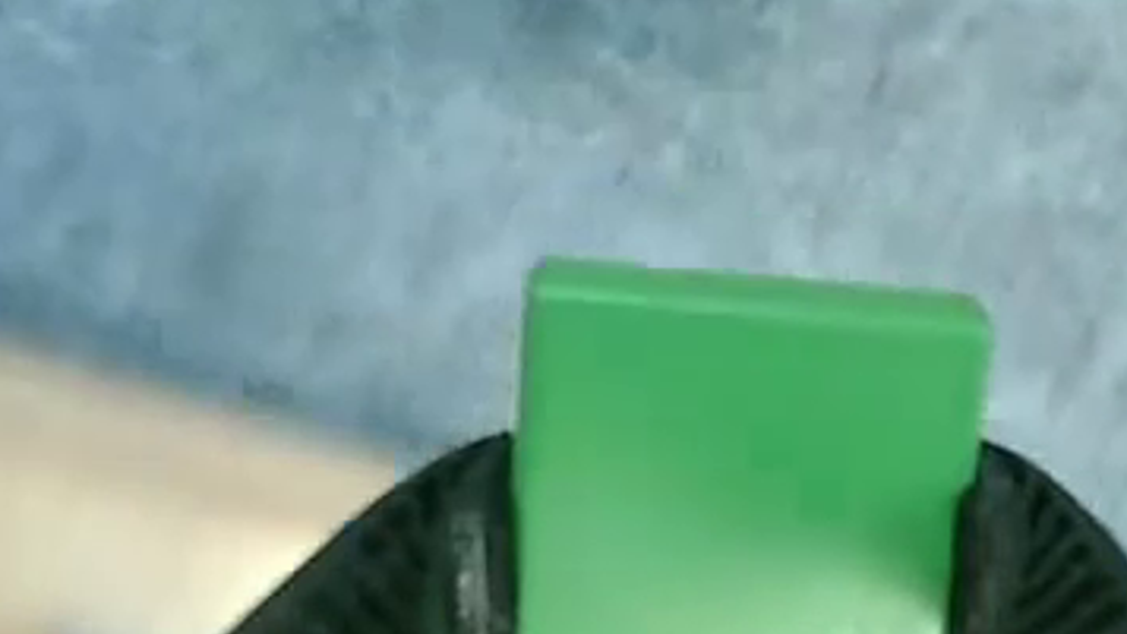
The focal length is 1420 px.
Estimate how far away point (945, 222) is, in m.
0.177
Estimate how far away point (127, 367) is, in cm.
17.3
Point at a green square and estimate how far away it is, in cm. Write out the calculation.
Location: (743, 446)
Edge pixels: (515, 476), (956, 514)
Span in pixels = sqrt((956 - 515)^2 + (514 - 476)^2) = 443 px
Real span ≈ 3.5 cm
Distance = focal length * real span / span in pixels = 1420 * 3.5 / 443 = 11.2 cm
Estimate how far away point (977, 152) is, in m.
0.175
